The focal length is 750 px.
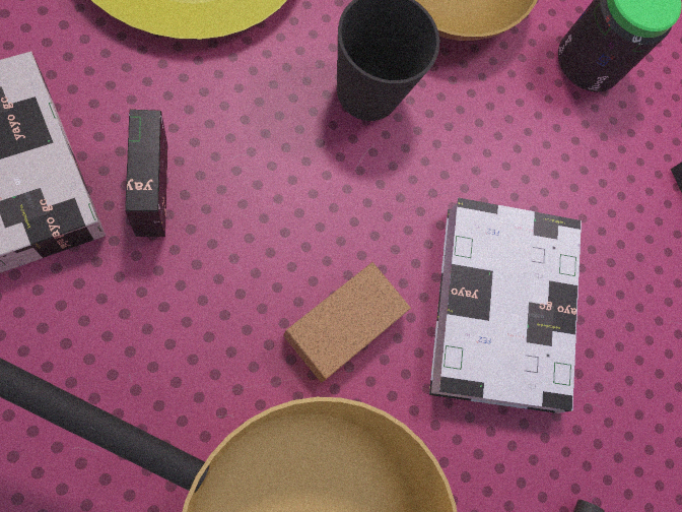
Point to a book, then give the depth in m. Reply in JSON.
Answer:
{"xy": [507, 308], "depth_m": 0.678}

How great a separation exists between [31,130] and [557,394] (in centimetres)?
50.8

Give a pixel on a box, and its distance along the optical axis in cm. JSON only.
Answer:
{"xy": [4, 169], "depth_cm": 63.7}

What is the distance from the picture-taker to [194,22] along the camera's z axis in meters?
0.727

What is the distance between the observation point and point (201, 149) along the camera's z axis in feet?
2.335

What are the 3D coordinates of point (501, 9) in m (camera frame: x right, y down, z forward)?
(0.169, -0.259, 0.783)

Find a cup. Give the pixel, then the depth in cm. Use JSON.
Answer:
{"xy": [383, 54], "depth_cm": 73.9}

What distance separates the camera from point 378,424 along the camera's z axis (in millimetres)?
600

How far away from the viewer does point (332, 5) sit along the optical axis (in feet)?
2.532

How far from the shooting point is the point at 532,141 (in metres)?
0.766

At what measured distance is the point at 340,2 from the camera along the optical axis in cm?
77.4

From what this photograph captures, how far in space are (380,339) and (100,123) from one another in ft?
1.063

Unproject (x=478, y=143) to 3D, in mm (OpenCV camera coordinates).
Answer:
(140, -114, 756)

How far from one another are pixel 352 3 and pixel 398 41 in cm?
7.5

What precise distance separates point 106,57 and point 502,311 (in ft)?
1.442

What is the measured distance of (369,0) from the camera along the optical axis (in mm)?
667

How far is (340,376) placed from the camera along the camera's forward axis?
0.676 m
